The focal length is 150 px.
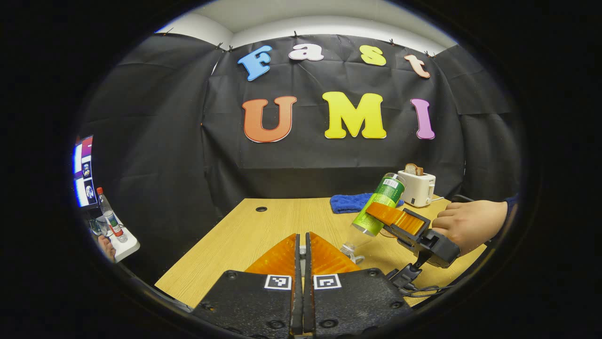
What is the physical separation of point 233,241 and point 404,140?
95.0 centimetres

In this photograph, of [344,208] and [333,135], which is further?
[333,135]

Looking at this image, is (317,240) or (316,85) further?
(316,85)

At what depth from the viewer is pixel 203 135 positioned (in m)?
0.729

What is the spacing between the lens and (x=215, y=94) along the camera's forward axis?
2.360 feet

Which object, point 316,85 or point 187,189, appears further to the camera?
point 316,85

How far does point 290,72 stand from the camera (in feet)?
2.351

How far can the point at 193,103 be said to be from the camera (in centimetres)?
63.2

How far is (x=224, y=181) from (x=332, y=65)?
1021 millimetres

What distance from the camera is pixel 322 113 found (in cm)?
72.1

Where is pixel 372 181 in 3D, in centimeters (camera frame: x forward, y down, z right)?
(72.8, 5.2, 38.6)

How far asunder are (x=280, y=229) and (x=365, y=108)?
773 mm

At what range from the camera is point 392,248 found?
1.008 ft

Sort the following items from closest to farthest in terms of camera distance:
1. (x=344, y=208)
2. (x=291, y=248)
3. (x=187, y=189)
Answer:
(x=291, y=248) < (x=344, y=208) < (x=187, y=189)

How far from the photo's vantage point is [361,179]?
732 mm

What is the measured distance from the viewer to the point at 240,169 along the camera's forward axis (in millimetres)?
774

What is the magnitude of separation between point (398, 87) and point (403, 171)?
23.52 inches

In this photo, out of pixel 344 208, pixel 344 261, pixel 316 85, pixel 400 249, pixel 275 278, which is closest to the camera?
pixel 275 278

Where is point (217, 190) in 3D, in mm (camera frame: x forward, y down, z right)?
(791, 121, -485)

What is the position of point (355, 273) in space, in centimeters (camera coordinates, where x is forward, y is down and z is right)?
(6.3, 6.5, 3.2)

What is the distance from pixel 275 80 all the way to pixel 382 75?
2.203 ft

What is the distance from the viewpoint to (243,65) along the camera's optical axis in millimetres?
723

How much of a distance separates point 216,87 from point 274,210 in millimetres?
929
